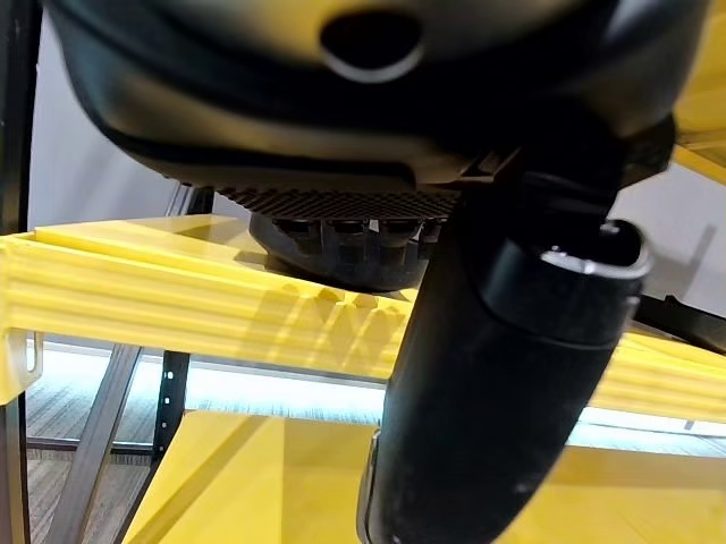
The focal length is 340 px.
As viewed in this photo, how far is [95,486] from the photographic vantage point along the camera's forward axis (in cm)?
40.3

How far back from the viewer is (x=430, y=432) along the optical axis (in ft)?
0.219

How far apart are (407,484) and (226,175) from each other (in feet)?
0.233

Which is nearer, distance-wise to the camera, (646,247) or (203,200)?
(646,247)

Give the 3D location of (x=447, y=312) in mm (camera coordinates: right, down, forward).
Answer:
(13, 5, 63)

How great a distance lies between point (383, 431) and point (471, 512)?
0.024 meters

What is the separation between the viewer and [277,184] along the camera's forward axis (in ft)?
0.216

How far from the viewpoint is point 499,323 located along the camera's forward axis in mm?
55

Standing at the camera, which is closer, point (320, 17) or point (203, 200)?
point (320, 17)

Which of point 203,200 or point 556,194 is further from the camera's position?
point 203,200

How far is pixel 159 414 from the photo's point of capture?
757mm

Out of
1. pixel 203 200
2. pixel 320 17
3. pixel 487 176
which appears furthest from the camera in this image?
pixel 203 200

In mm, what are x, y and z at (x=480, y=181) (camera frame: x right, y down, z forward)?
(19, -19, 62)

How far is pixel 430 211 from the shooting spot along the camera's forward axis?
0.081m

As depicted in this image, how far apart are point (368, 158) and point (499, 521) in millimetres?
75

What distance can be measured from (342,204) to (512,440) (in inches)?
2.36

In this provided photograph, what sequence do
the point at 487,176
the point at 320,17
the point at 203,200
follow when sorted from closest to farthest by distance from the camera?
the point at 320,17
the point at 487,176
the point at 203,200

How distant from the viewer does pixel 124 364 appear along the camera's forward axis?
45.8cm

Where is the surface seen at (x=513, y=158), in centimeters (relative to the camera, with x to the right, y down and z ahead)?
(2.2, -2.1, 5.7)

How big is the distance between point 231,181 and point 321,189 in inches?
0.65

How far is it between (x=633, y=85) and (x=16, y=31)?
269 mm

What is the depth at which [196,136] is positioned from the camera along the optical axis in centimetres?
5.2

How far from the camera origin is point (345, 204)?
0.081 metres
